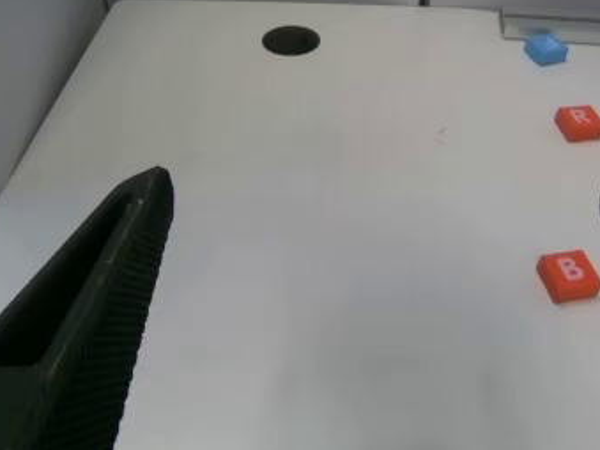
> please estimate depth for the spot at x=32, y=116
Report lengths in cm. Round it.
approx. 50 cm
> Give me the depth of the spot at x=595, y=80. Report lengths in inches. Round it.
approx. 21 in
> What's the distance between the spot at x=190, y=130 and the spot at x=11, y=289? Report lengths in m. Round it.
approx. 0.19 m
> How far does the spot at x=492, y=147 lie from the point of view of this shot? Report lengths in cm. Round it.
approx. 47 cm
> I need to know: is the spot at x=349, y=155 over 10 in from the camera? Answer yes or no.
yes
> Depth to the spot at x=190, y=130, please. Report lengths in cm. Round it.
approx. 49 cm
